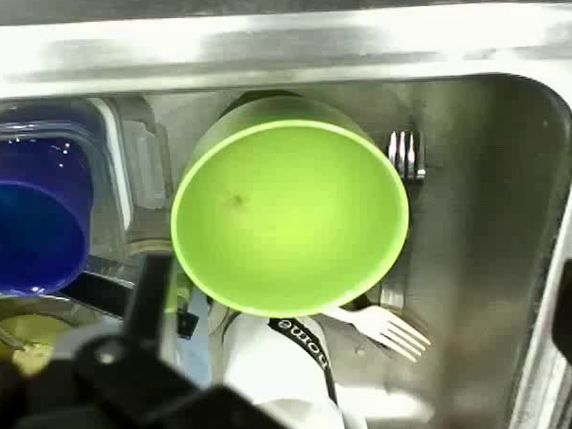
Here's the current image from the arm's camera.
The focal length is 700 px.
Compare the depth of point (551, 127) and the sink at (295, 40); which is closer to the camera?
the sink at (295, 40)
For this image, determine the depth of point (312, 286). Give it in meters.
0.469 meters
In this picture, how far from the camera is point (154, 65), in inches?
12.7 inches
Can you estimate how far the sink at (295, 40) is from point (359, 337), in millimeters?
325 millimeters
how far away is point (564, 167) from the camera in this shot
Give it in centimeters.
37.3 centimeters
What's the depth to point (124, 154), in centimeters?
48.3 centimeters
